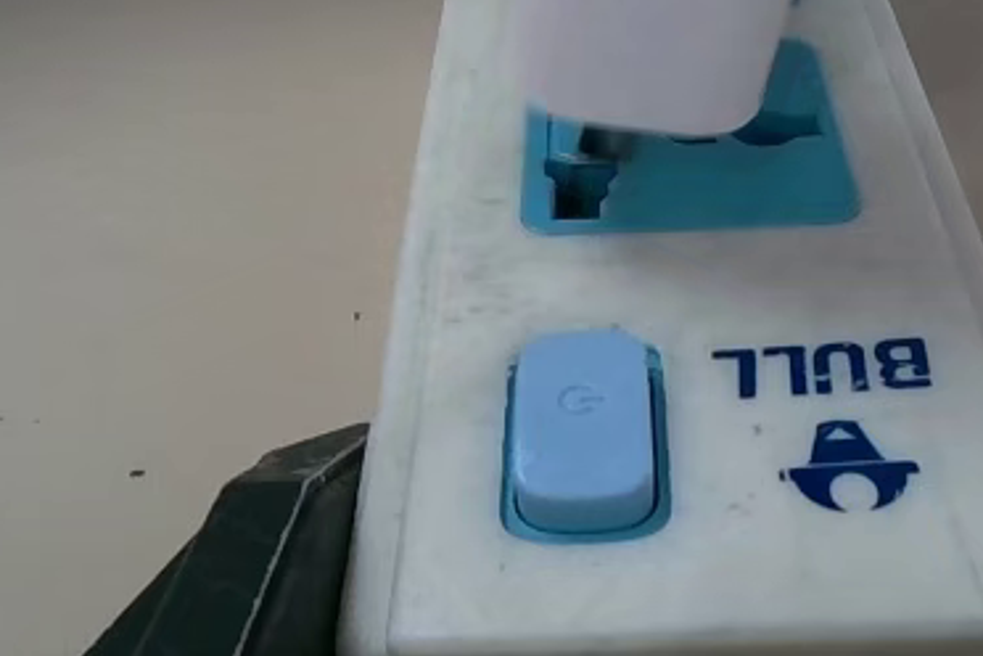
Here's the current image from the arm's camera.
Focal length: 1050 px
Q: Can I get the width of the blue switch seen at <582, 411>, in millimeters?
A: 11 millimeters
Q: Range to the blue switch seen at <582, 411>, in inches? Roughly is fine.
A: 3 inches
